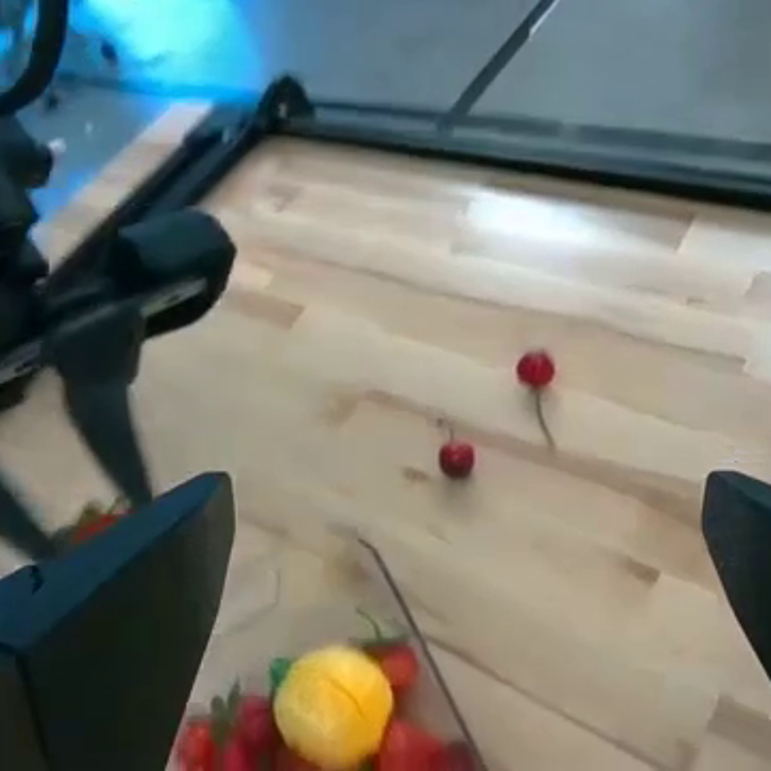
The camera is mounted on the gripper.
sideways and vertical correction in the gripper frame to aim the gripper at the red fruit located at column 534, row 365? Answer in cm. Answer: It's 5.8 centimetres right and 8.9 centimetres down.
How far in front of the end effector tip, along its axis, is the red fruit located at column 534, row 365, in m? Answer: 0.319 metres from the fingertips.
